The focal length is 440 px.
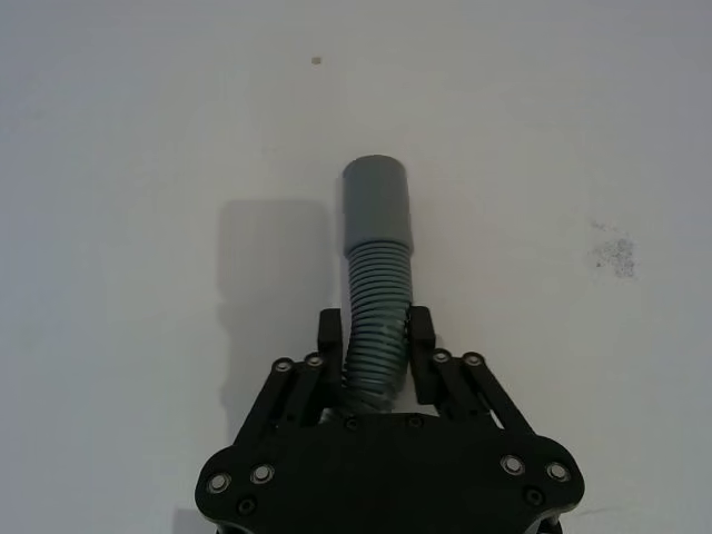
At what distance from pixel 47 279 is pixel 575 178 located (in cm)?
26.0

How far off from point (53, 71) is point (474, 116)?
0.829ft

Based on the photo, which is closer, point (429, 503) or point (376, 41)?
point (429, 503)

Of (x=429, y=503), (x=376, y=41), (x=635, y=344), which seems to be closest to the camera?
(x=429, y=503)

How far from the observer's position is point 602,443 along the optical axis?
0.549 feet

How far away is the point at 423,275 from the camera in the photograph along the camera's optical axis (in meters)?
0.19

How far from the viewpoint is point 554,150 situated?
0.21m

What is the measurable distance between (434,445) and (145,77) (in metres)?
0.26

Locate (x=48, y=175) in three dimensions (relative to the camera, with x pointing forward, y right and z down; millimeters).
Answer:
(242, -173, -51)

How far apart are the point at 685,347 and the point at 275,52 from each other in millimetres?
244

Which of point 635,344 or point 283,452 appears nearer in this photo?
point 283,452

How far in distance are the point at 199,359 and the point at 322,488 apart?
11.0cm

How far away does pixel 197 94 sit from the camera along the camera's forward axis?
24.4cm

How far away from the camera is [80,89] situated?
0.26 meters

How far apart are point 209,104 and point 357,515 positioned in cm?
21.8

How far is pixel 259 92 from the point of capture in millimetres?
234

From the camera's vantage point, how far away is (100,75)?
260mm

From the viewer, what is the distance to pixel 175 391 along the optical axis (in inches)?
7.39

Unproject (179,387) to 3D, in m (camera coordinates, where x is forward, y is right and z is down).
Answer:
(0.188, -0.077, 0.053)

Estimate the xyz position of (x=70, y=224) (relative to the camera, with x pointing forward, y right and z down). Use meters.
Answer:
(0.226, -0.150, -0.022)

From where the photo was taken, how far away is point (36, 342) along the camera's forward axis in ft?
0.65

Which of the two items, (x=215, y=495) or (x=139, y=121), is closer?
(x=215, y=495)

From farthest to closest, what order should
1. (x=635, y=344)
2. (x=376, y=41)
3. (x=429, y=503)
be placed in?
(x=376, y=41) → (x=635, y=344) → (x=429, y=503)
